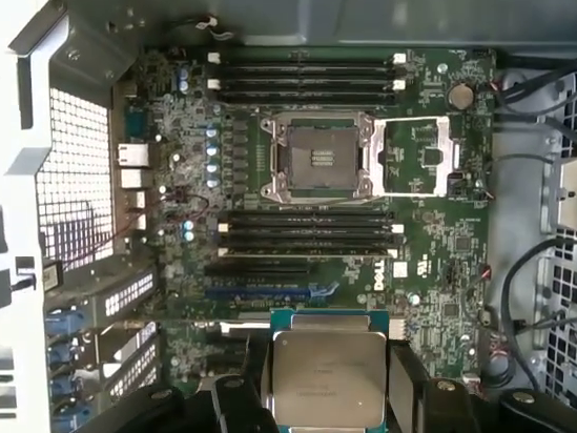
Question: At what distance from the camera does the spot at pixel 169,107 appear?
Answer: 13.8in

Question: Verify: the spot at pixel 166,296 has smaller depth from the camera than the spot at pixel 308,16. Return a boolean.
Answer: False

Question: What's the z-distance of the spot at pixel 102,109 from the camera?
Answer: 12.1in

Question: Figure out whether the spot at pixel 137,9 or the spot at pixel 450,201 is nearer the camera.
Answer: The spot at pixel 137,9

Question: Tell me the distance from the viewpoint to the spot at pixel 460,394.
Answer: 4.0in

